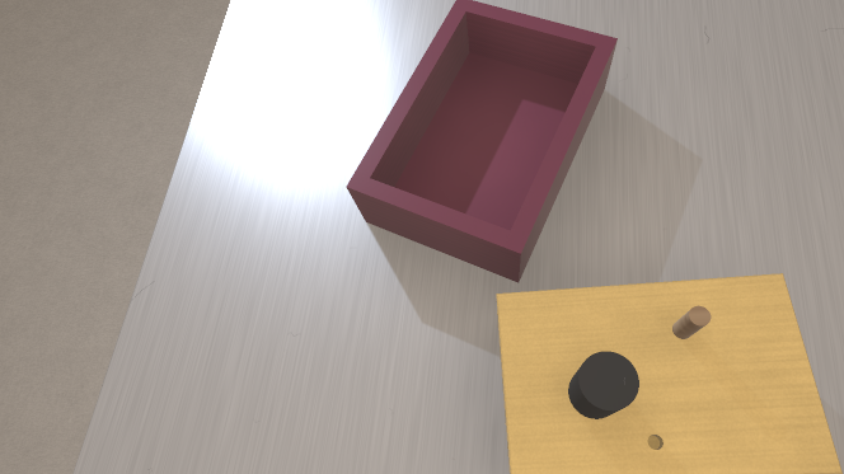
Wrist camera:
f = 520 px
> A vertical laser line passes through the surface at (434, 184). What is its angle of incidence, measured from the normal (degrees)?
0
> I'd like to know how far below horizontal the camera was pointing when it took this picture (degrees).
64
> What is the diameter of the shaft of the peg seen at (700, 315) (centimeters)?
0.6
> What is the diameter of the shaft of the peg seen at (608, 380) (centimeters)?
1.6
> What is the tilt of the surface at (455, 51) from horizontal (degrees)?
90
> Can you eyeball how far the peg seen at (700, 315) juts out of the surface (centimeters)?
1.7
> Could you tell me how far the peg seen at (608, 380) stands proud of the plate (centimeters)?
2.5
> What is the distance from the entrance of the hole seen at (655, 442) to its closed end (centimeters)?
0.4
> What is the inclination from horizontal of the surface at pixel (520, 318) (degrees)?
0
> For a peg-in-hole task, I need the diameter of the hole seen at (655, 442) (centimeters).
0.5
